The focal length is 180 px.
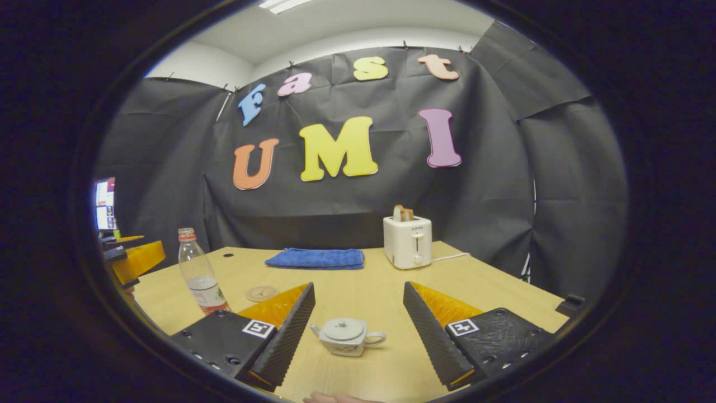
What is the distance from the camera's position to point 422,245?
0.545 meters

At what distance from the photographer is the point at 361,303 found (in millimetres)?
377

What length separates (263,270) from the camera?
1.901 feet

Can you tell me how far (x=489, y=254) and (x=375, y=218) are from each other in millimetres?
582

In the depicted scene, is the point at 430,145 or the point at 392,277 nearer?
the point at 392,277

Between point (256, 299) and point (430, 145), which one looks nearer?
point (256, 299)

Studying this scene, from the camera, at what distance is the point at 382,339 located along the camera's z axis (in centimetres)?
20.5

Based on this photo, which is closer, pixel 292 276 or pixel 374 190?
pixel 292 276

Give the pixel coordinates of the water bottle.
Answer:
(198,271)

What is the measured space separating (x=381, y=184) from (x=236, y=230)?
80.8 cm

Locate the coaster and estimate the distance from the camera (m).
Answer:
(261, 293), 0.400 m

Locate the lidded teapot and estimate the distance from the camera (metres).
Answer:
(345, 337), 0.186 metres

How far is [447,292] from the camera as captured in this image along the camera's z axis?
373mm

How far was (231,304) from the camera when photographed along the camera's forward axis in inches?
12.50

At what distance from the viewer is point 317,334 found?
0.211 m

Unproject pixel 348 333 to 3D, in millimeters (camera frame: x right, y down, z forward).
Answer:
(-8, 168, 194)

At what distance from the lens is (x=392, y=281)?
0.486 metres

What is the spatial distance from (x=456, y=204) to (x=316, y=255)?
2.123 ft

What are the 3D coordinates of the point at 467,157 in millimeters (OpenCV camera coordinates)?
(501, -305, 670)

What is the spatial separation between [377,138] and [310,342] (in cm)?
82.8
